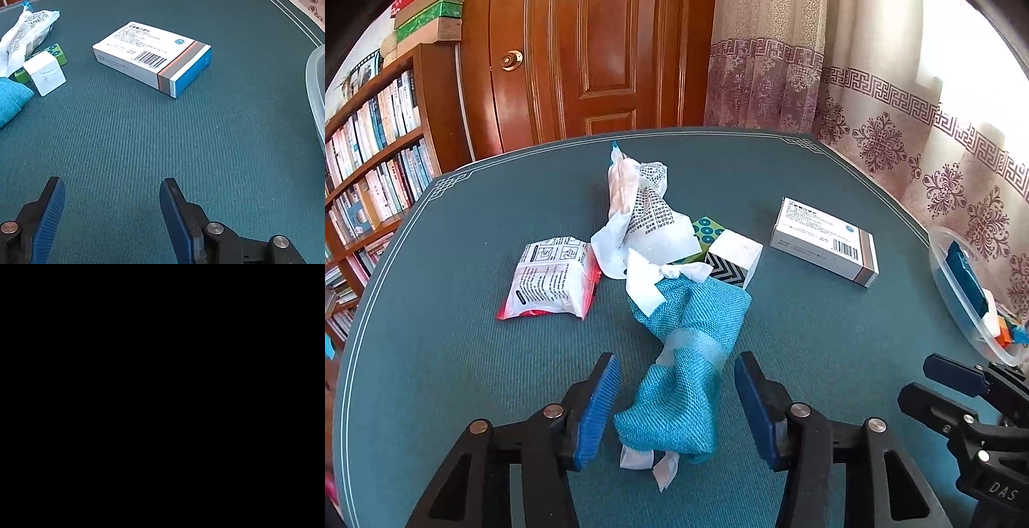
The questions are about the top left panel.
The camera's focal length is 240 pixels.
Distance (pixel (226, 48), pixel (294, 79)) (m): 0.081
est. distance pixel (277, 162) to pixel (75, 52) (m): 0.239
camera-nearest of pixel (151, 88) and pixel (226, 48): pixel (151, 88)
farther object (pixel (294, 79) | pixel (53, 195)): pixel (294, 79)
